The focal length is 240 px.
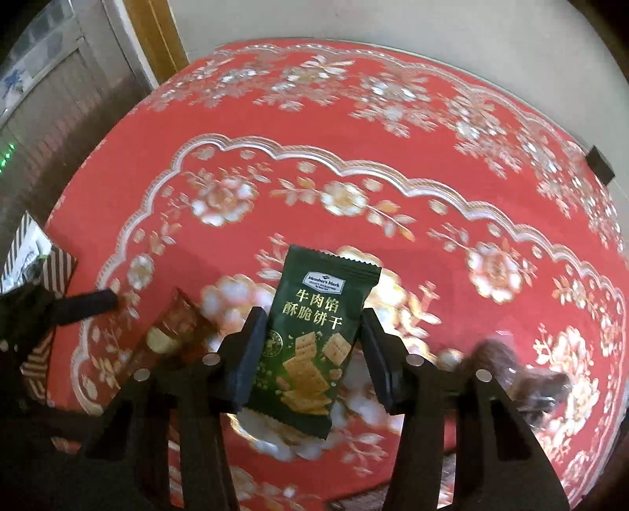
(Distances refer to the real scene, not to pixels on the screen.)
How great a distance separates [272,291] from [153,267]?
9.2 centimetres

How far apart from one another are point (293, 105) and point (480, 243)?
8.09 inches

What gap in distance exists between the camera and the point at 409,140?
17.8 cm

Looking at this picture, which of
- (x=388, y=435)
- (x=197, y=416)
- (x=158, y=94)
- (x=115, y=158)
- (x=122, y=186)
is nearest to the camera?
(x=197, y=416)

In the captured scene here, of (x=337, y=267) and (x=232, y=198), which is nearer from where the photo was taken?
(x=337, y=267)

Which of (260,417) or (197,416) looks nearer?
(197,416)

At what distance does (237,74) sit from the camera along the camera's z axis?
254 mm

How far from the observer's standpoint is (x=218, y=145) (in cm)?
18.9

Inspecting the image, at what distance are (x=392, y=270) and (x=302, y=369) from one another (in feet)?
0.245

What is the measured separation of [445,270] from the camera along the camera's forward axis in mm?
134

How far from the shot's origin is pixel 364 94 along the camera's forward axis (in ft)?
0.689

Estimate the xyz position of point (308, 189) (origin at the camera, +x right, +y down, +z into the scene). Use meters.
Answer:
(-0.002, -0.047, 0.162)

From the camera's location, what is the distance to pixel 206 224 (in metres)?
0.156

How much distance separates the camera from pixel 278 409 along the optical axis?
0.104 m

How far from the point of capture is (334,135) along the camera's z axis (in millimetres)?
183

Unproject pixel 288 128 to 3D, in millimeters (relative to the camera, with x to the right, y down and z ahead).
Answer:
(-20, -112, 190)

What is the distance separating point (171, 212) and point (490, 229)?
241mm

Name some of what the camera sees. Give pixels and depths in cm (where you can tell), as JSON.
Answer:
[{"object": "striped bag", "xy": [39, 271]}, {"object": "green cracker packet", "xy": [315, 334], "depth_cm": 11.2}]
